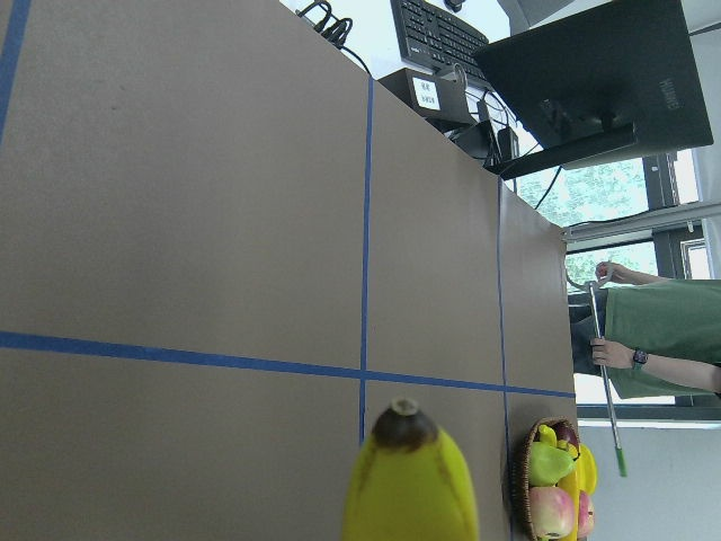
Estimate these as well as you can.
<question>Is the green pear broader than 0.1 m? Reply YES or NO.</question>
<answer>NO</answer>
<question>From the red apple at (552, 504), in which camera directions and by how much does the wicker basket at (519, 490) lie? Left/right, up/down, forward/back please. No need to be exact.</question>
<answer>left by 0.05 m / up by 0.01 m / forward by 0.02 m</answer>
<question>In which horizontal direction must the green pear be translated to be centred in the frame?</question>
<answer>left</answer>
